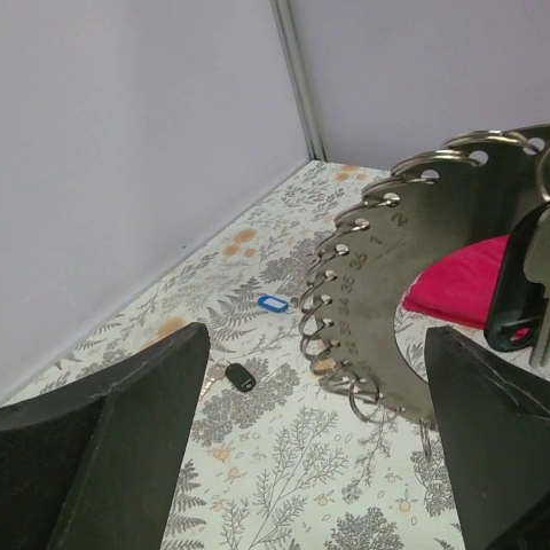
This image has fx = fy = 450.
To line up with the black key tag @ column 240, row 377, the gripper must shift left.
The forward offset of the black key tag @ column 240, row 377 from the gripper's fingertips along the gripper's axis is 16.4 cm.
